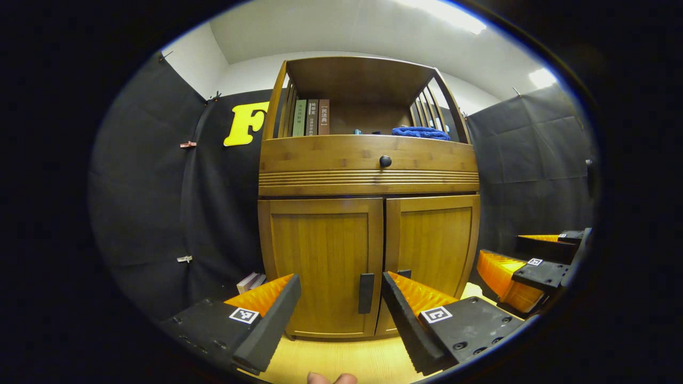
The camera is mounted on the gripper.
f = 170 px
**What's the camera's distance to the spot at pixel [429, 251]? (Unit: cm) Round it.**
36 centimeters

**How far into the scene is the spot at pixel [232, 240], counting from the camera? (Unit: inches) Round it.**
29 inches

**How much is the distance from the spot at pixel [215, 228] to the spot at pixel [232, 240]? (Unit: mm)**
129 millimeters

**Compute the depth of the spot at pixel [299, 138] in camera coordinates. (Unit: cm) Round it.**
37 centimeters

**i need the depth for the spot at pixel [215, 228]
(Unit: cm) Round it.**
72 centimeters

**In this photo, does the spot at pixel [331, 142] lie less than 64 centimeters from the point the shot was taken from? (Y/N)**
Y

